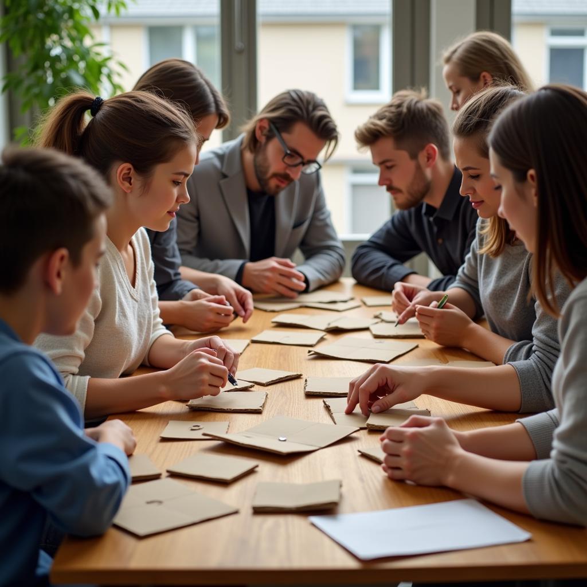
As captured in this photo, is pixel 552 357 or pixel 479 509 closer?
pixel 479 509

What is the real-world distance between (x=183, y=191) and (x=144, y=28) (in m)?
2.39

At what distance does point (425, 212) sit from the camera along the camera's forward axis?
104 inches

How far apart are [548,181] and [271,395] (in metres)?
0.70

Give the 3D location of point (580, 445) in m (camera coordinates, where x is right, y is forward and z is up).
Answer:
(0.38, 0.94, -0.20)

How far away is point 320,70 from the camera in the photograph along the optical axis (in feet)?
12.3

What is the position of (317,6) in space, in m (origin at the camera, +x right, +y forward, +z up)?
(0.12, 3.70, 1.48)

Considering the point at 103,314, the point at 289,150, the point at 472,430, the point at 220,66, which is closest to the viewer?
the point at 472,430

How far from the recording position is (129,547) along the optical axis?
87 cm

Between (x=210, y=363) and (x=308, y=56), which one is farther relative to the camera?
(x=308, y=56)

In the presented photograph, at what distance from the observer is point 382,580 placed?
0.83 meters

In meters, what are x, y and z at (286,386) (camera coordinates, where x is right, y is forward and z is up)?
(-0.01, 1.54, -0.20)

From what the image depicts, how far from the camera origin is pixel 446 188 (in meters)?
2.55

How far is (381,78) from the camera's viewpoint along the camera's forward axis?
12.2 ft

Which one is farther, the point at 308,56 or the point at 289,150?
the point at 308,56

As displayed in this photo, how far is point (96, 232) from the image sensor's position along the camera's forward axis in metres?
1.00

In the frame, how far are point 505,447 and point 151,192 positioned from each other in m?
0.89

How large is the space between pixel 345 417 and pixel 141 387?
0.39 meters

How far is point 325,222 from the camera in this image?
9.97 ft

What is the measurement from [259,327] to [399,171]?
86cm

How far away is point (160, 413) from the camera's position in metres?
1.36

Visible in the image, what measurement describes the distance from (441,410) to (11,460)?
79 centimetres

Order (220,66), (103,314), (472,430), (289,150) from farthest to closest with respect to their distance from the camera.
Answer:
(220,66)
(289,150)
(103,314)
(472,430)
